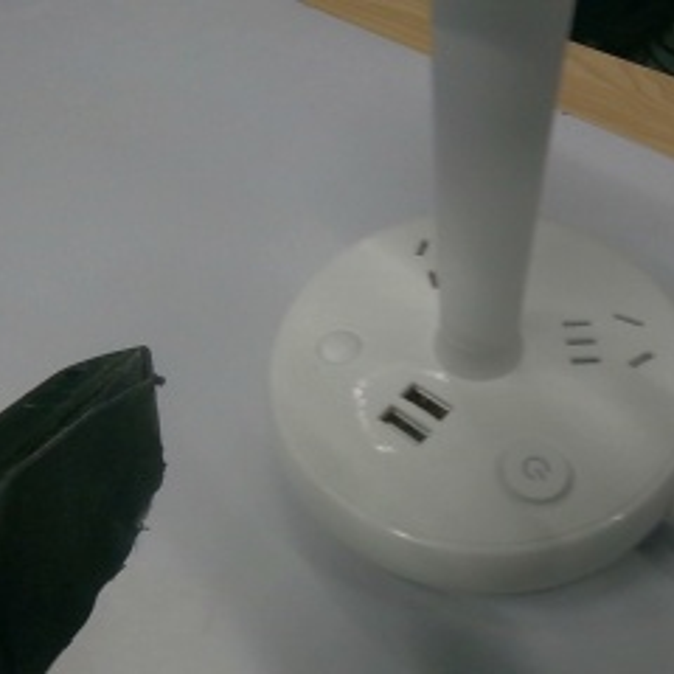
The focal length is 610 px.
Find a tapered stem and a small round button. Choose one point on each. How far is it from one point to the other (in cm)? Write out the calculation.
Tapered stem: pixel (498, 35), depth ~ 9.6 cm
Small round button: pixel (534, 467), depth ~ 14.3 cm
Gap in the image plane ~ 8.0 cm
Depth gap = 14.3 - 9.6 = 4.7 cm
Straight-line distance = sqrt(gap in the image plane**2 + depth gap**2) = sqrt(8.0**2 + 4.7**2) = 9.3 cm
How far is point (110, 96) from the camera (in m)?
0.329
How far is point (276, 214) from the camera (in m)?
0.256
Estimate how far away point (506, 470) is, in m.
0.143
